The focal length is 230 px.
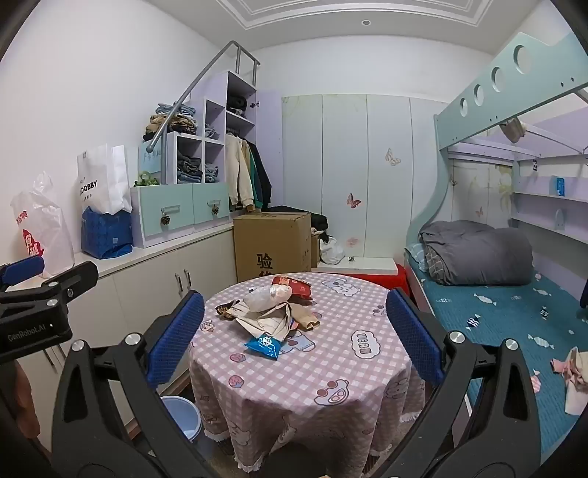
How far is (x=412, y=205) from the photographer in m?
1.755

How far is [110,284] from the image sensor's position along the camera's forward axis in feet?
2.026

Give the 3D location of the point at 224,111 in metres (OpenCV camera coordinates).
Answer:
(-0.518, -0.846, 1.459)

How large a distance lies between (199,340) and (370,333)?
0.375 m

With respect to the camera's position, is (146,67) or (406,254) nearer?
(146,67)

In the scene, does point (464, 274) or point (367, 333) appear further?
point (464, 274)

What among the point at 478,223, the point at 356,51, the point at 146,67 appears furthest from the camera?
the point at 356,51

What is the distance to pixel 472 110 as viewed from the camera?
2.857 ft

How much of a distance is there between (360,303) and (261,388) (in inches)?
14.43

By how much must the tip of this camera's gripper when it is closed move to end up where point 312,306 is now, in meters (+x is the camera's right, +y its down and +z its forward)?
(0.045, 0.176, 0.450)

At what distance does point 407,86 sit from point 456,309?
1830 mm

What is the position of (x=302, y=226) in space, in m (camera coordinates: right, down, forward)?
(0.046, -0.001, 1.421)

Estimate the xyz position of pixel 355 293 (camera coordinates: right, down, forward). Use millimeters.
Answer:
(180, 199, 637)

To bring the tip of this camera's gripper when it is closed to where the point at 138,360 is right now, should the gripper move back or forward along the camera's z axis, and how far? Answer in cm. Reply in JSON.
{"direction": "back", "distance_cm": 7.4}

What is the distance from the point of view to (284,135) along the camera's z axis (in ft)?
6.409

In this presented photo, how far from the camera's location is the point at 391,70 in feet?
5.205

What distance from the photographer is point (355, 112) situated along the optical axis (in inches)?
69.14

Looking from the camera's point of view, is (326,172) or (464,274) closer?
(464,274)

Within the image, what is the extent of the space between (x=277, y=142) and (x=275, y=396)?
6.311 ft

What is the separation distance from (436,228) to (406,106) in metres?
1.076

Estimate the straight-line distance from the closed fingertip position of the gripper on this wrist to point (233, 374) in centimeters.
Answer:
31.8

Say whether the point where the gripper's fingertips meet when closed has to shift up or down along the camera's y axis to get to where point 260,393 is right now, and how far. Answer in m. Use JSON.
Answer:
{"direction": "down", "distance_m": 0.230}

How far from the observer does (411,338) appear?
8.1 centimetres

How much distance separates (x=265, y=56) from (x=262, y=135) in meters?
0.962

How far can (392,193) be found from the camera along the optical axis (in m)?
1.789

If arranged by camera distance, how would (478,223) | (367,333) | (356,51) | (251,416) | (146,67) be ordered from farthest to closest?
(356,51)
(478,223)
(146,67)
(367,333)
(251,416)

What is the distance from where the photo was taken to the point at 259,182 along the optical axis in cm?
170.2
